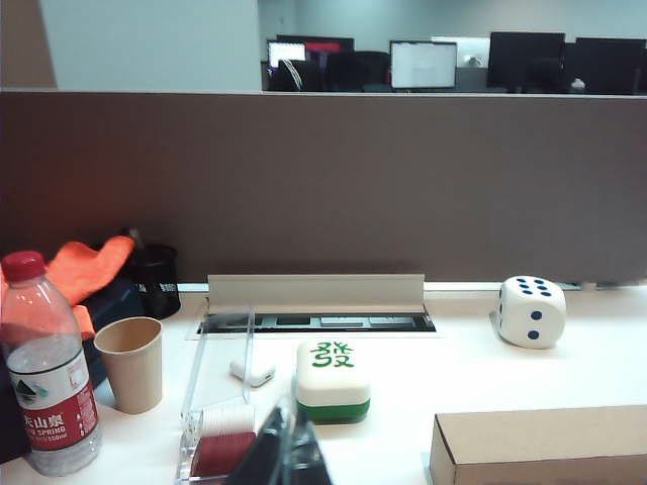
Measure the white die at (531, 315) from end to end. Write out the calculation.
Real size ≈ 10.7 cm
Opposite edges: (531, 276), (531, 348)
Apparent size = 348 - 276 = 72 px
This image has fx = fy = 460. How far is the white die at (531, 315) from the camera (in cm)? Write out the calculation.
Depth = focal length * real size / apparent size = 460 * 10.7 / 72 = 68.4 cm
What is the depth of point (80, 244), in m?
0.726
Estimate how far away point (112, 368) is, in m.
0.506
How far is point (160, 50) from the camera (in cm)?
187.7
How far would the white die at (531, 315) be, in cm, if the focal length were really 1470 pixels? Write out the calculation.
Depth = focal length * real size / apparent size = 1470 * 10.7 / 72 = 218.5 cm
